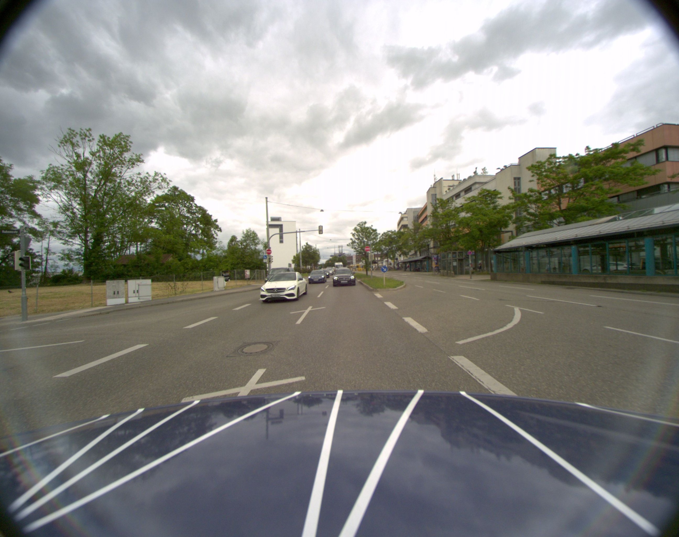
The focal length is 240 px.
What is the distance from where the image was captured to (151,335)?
658 centimetres

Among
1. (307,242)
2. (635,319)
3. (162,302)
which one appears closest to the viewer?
(635,319)

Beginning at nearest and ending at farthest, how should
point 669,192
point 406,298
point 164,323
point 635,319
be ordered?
point 635,319, point 164,323, point 406,298, point 669,192

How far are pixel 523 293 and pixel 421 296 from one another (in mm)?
5345

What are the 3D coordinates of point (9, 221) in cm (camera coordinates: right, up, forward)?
(-3896, 581, 2803)

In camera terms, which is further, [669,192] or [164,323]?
[669,192]

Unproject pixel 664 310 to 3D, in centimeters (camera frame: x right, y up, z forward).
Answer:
(998, -120, 735)

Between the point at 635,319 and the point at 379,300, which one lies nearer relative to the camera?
the point at 635,319

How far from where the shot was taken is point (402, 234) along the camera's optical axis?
66399 mm

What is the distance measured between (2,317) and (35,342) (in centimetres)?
1028

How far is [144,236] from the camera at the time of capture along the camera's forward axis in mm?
26648

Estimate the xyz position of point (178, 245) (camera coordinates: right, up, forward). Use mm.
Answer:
(-25413, 4097, 37417)

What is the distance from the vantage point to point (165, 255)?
114 feet

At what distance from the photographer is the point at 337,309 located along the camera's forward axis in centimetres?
843

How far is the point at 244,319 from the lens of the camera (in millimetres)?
8216

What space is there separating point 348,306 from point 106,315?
12168 millimetres

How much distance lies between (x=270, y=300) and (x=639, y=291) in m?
18.0

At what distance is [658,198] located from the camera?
2344 centimetres

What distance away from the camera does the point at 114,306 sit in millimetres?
13889

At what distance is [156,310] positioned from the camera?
11.8 meters

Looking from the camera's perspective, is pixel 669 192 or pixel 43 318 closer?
pixel 43 318

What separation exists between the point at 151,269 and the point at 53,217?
10.1 metres

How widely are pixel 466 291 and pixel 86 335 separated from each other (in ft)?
49.3
